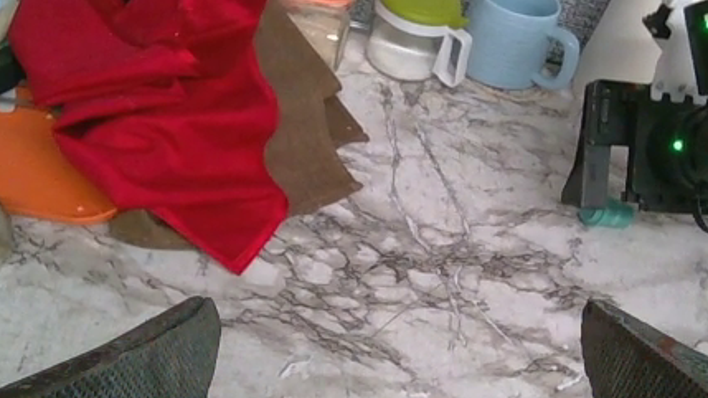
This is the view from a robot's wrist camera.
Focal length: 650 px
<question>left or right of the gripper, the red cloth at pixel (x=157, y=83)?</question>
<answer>Left</answer>
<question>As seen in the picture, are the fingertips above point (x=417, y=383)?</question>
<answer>Yes</answer>
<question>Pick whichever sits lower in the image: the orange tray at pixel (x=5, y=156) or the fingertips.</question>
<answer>The fingertips</answer>
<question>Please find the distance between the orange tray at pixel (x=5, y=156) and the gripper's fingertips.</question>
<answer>Approx. 44.9 cm</answer>
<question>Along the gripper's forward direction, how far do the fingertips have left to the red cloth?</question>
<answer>Approx. 32.8 cm</answer>
